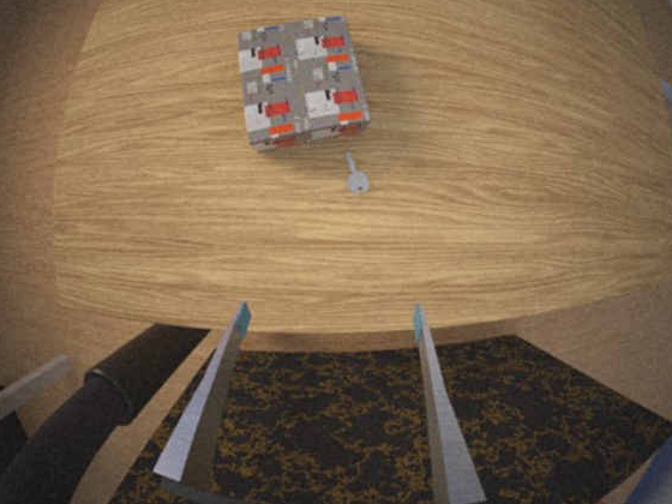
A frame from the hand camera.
Compare the depth of the key at x=355, y=178 and the box at x=301, y=83; which is closer to the camera? -> the box
distance camera point x=120, y=71 -> about 248 mm
Checking: how far is point x=94, y=324 from my camera right now? -> about 931 mm
how far away is the key at x=355, y=178 from the box at x=301, y=83 -> about 105 mm
Distance from point x=483, y=450 to point x=270, y=264? -> about 565 mm
what is distance of point x=483, y=450 to the camera -> about 456 mm
What depth would a depth sensor at the camera report for point x=431, y=136? -> about 282 mm
Estimate the distance from the camera to point x=586, y=57. -> about 279 mm
